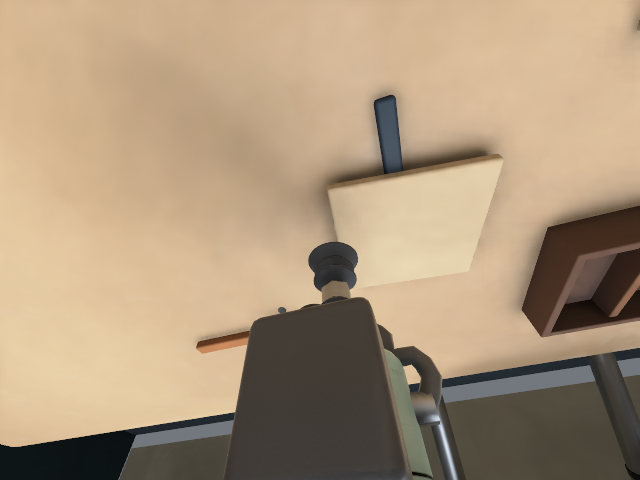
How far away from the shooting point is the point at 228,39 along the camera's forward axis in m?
0.11

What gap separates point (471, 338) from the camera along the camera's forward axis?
0.27 meters

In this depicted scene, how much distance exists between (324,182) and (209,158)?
0.06 metres

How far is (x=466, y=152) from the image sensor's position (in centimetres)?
14.4

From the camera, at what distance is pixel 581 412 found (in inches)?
93.51

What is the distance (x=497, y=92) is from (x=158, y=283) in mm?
239

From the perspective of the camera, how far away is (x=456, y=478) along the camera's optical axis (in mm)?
685

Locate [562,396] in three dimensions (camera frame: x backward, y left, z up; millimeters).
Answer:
(-2490, -2241, -1446)

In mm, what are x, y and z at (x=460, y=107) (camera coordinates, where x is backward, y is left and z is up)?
(-129, -67, 63)

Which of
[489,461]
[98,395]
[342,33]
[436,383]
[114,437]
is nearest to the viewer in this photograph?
[436,383]

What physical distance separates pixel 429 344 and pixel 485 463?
303.7 centimetres

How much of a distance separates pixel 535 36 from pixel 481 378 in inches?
114.40

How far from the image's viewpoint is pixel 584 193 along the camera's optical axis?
0.16 m

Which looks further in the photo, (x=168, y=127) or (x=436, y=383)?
(x=168, y=127)

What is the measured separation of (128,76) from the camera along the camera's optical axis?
0.12 meters

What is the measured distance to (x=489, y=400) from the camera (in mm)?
2628

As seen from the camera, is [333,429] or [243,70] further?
[243,70]

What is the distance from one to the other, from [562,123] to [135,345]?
0.36 metres

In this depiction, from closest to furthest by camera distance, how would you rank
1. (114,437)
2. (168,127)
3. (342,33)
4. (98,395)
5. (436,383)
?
(436,383) < (342,33) < (168,127) < (98,395) < (114,437)

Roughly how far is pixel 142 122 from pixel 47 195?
0.256 feet

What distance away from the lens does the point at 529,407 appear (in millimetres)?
2503

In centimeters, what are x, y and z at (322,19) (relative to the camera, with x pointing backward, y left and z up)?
(-10.5, -0.1, 8.6)
